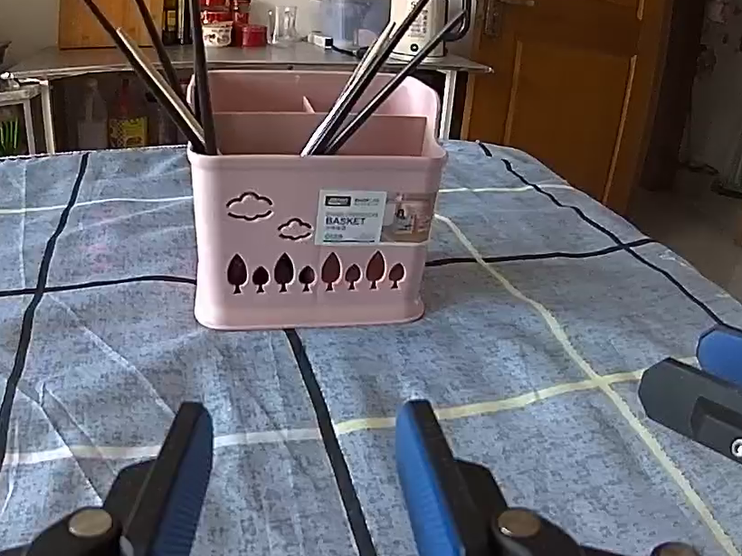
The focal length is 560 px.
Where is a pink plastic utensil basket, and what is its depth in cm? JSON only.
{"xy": [300, 241], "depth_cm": 32.2}
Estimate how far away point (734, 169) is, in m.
3.064
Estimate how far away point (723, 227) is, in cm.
249.6
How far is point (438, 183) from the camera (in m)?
0.315
